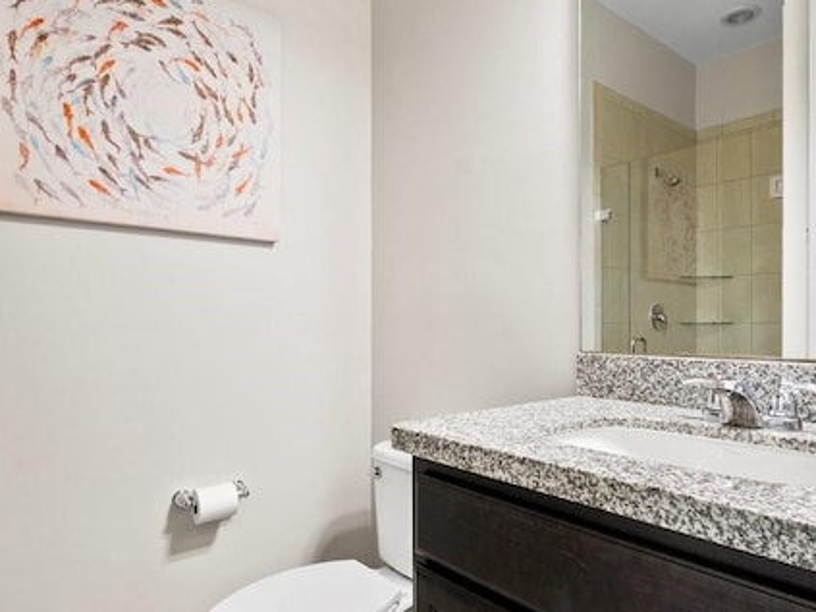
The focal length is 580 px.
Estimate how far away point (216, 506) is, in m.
1.547
